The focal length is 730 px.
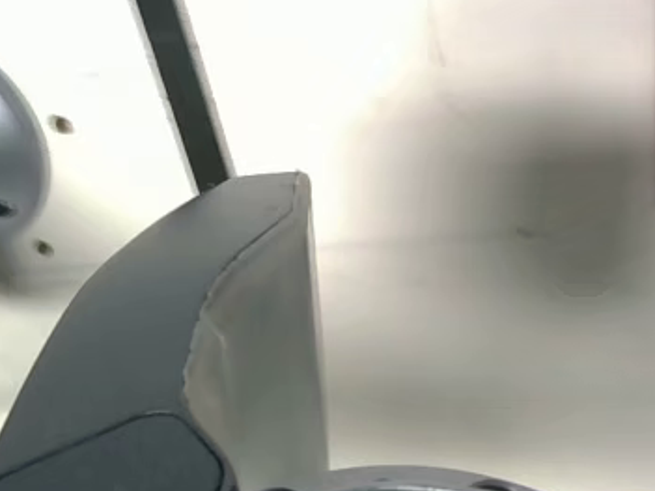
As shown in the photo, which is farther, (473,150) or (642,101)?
(473,150)

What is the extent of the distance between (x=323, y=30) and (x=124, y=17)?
0.081 metres

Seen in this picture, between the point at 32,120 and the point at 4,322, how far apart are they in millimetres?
128

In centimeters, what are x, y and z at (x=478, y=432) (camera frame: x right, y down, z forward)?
(7.5, 9.3, 36.4)

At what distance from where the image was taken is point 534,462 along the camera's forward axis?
0.368 m

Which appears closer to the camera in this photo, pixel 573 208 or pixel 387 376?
pixel 573 208

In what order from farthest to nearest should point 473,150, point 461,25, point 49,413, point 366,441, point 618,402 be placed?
1. point 366,441
2. point 618,402
3. point 473,150
4. point 461,25
5. point 49,413

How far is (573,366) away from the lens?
0.334 meters

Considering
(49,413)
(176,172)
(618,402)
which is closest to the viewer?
(49,413)

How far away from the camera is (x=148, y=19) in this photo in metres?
0.285

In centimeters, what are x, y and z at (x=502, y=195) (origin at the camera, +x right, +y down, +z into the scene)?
(7.0, -2.0, 29.6)

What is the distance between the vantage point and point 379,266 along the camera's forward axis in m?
0.325

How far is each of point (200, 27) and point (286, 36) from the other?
34 mm

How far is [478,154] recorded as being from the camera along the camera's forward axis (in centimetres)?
28.9

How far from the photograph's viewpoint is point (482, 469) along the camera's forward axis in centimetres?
37.8

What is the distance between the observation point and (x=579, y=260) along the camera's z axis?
305mm

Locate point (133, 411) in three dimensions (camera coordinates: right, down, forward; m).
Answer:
(-0.020, 0.017, 0.074)

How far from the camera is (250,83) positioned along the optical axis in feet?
0.955

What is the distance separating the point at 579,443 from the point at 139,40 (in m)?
0.274

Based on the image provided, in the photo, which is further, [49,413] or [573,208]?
[573,208]

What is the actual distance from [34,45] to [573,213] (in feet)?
0.762

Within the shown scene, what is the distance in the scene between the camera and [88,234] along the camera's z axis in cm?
34.5

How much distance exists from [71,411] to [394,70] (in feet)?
0.740
